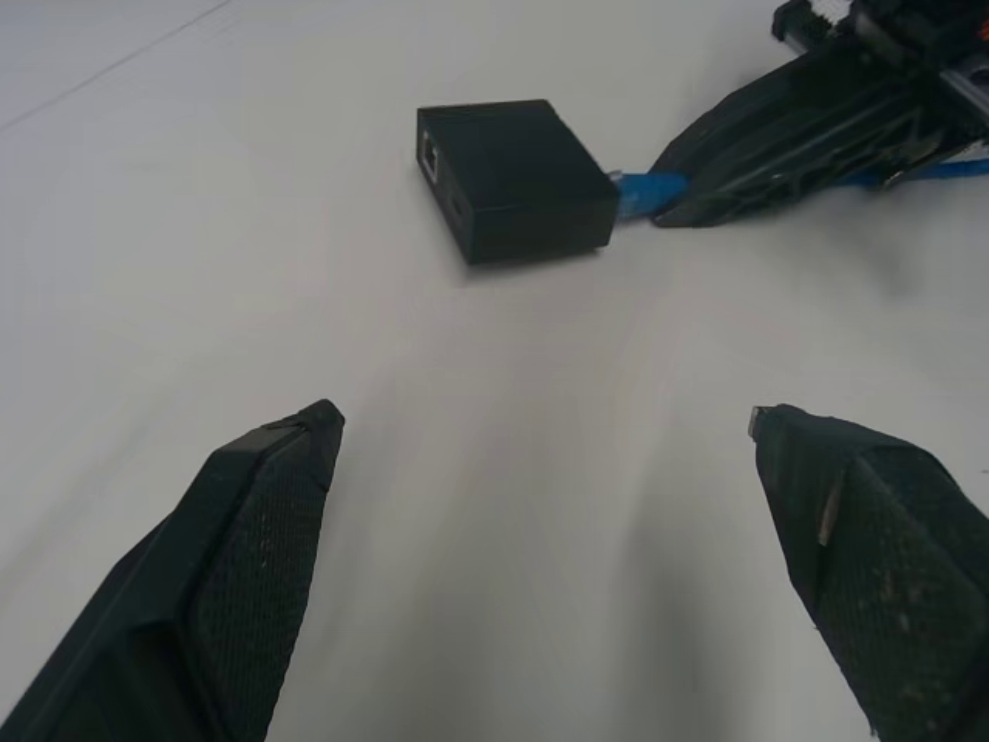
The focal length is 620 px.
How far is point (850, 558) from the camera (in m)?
0.072
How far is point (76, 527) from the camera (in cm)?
13.0
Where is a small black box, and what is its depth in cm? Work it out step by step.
Position in the image: (519, 189)
Endpoints: (431, 188), (602, 171)
Size in pixels = √((602 − 431)² + (188 − 171)²) = 172 px
Physical size ≈ 5.4 cm
Distance = focal length × physical size / size in pixels = 620 × 5.4 / 172 = 19.5 cm
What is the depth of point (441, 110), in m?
0.203
